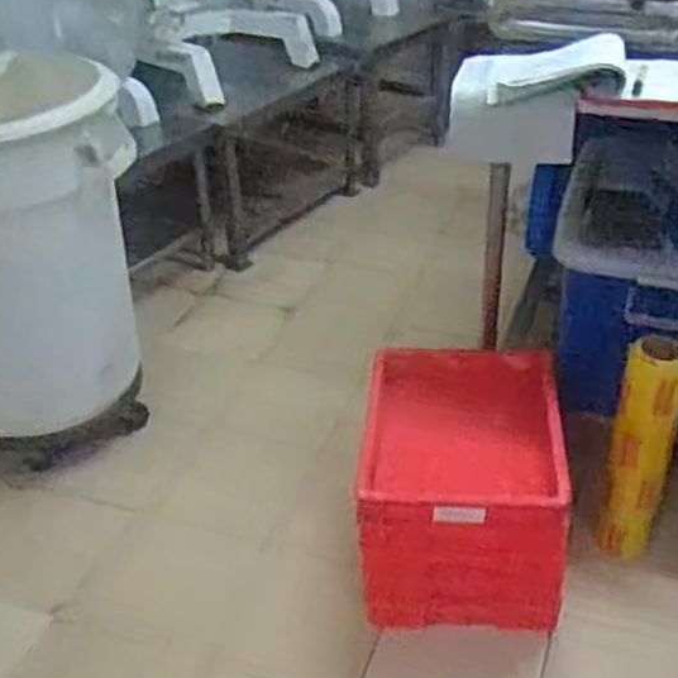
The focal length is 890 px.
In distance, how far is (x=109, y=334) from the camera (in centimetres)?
200.6

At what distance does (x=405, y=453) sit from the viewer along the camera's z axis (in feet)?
5.504

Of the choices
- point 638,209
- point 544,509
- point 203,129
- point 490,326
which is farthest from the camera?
point 203,129

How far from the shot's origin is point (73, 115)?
1723mm

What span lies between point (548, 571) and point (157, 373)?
127.0 centimetres

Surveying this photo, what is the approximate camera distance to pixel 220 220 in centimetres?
283.6

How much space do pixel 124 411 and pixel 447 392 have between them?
2.700 ft

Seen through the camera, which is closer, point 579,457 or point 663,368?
point 663,368

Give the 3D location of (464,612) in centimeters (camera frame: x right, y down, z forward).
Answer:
(22.6, 49.2, 158.6)

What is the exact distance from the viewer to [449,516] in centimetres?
153.0

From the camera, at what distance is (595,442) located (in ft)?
5.830

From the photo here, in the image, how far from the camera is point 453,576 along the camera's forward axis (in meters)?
1.578

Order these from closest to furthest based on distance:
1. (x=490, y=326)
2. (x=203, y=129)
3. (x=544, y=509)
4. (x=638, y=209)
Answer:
(x=544, y=509), (x=638, y=209), (x=490, y=326), (x=203, y=129)

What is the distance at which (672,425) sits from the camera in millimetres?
1605

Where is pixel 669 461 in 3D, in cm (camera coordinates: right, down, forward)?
(61.9, 22.8, 164.5)

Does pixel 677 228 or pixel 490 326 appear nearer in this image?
pixel 677 228

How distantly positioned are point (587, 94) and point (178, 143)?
57.83 inches

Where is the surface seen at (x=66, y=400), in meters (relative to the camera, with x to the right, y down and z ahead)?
(-0.624, 0.141, 2.046)

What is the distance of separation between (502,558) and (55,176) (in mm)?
1104

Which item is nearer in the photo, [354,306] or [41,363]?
[41,363]

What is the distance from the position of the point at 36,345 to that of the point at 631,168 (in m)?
1.288

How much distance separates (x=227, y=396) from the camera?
8.035ft

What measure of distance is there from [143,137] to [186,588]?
138.8 centimetres
